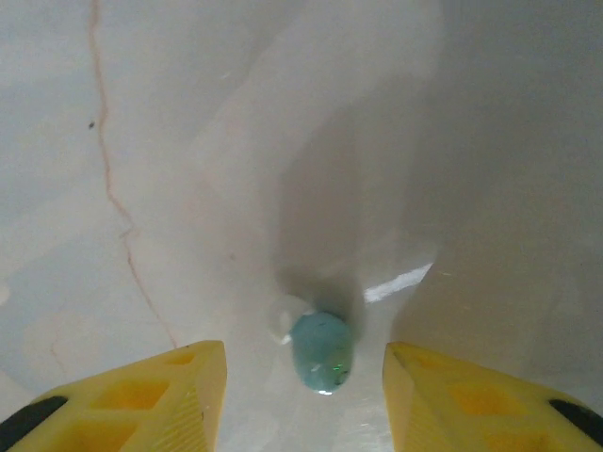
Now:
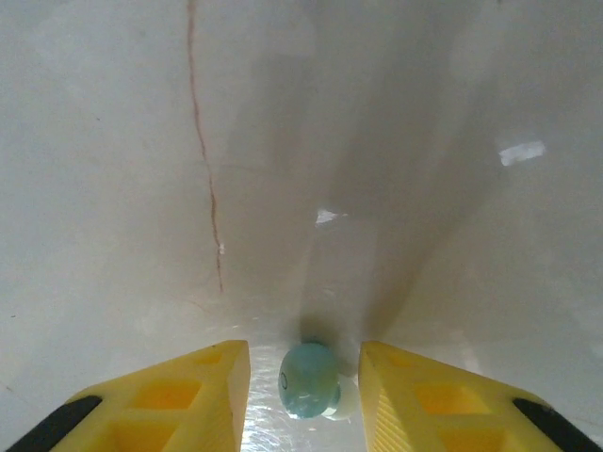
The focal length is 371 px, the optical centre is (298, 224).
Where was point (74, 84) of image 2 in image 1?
[103, 290]
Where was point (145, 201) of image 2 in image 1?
[146, 338]
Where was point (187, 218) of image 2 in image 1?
[166, 348]
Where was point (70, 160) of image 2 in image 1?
[112, 320]
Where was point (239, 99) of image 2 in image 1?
[161, 296]
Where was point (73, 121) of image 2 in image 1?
[107, 304]
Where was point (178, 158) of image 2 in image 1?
[150, 320]
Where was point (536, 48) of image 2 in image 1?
[259, 275]
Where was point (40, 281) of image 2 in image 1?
hidden
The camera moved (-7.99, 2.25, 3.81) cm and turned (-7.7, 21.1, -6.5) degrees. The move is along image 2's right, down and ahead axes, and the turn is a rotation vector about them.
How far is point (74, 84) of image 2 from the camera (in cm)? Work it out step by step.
In image 1: (103, 290)
Lens distortion: small
Corrected for the turn = (103, 290) rotated by (7.7, -21.1, 6.5) degrees = (-127, 214)
Parallax in x = -127 - 74 = -201 px
Pixels from centre = -127 - 298 = -425 px
Depth = (focal length * move right - pixels from centre * move ahead) / parallax = (371 * (-7.99) - (-425) * 3.81) / (-201) = (-2964.29 - (-1619.25)) / (-201) = -1345.04 / (-201) = 6.7 cm
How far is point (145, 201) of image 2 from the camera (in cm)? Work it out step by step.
In image 1: (146, 338)
Lens distortion: small
Corrected for the turn = (146, 338) rotated by (7.7, -21.1, 6.5) degrees = (-56, 277)
Parallax in x = -56 - 145 = -201 px
Pixels from centre = -56 - 298 = -354 px
Depth = (focal length * move right - pixels from centre * move ahead) / parallax = (371 * (-7.99) - (-354) * 3.81) / (-201) = (-2964.29 - (-1348.74)) / (-201) = -1615.55 / (-201) = 8.0 cm
